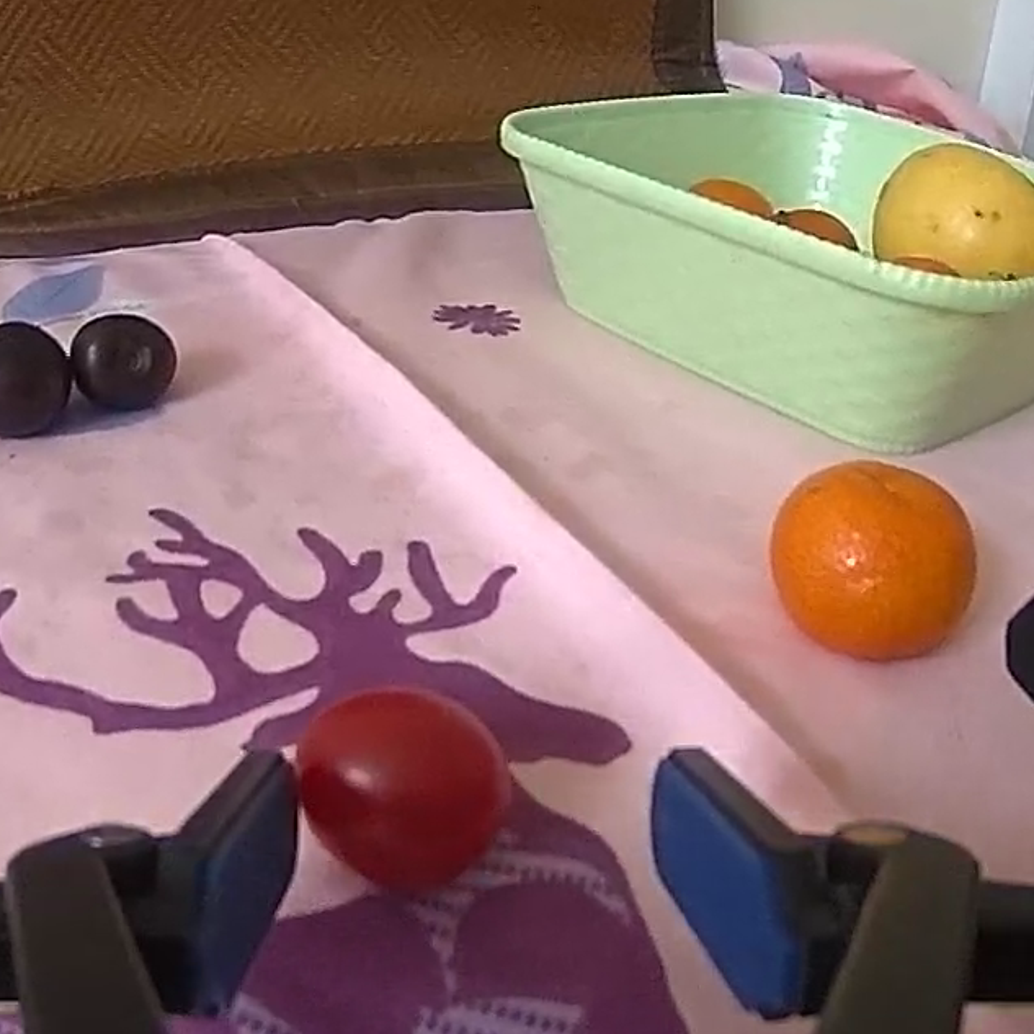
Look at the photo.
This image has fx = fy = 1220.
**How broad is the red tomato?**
Approx. 2.9 cm.

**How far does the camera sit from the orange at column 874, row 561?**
Approx. 21.5 cm.

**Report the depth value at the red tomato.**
Approx. 15.8 cm.

